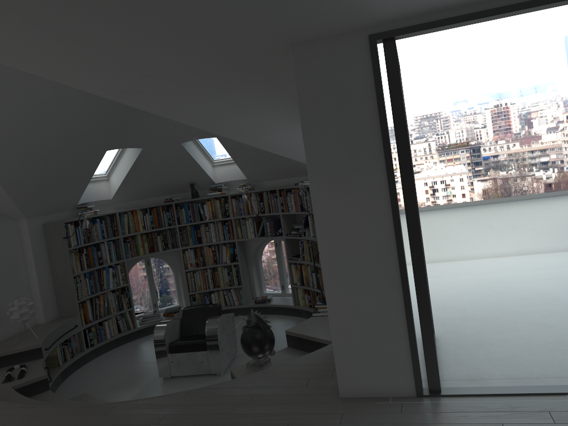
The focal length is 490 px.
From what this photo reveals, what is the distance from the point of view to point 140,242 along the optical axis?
26.1 ft

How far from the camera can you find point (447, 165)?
19082 millimetres

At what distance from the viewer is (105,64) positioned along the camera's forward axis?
343 cm

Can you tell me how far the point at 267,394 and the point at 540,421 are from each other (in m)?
1.80

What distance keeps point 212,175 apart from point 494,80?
45.0 ft

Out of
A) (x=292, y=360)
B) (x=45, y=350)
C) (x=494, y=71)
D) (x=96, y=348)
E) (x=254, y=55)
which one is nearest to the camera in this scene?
(x=254, y=55)

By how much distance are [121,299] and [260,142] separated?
4334 millimetres

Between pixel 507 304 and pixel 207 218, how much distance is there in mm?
4886

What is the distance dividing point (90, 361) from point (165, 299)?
18.6m

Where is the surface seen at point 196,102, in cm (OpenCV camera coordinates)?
(-70, -77, 397)

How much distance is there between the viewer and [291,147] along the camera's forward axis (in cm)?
481

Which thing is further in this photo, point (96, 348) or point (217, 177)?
point (217, 177)

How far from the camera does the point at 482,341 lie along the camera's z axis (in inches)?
159

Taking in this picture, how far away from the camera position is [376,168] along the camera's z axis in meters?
3.22

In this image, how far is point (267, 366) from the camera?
4.57m

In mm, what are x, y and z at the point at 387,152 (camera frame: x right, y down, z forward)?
(670, -294, 3185)

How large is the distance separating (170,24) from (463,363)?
10.4 ft

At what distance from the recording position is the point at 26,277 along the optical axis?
6.75 meters

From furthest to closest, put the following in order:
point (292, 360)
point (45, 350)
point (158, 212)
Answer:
point (158, 212)
point (45, 350)
point (292, 360)

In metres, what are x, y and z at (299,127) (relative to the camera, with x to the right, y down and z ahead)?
(0.14, -0.64, 4.42)

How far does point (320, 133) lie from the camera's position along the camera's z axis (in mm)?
3297

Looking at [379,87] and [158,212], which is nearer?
[379,87]

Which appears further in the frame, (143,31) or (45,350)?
(45,350)
